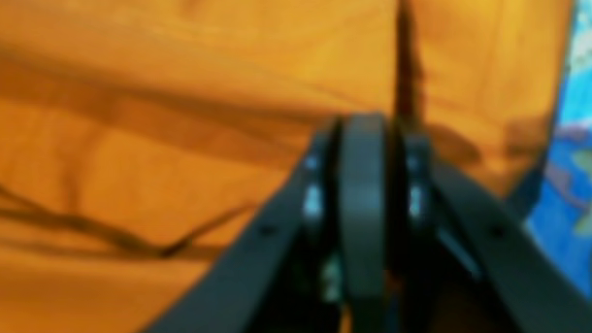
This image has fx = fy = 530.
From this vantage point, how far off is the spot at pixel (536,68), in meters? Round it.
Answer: 0.15 m.
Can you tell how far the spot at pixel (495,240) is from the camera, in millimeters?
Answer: 77 mm.
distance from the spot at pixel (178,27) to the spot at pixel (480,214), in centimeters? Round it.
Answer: 12 cm.
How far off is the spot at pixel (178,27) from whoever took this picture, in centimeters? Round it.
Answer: 17 cm.
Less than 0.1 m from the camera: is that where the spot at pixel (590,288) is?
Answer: No.
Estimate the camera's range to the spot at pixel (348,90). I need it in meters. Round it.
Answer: 0.15 m.
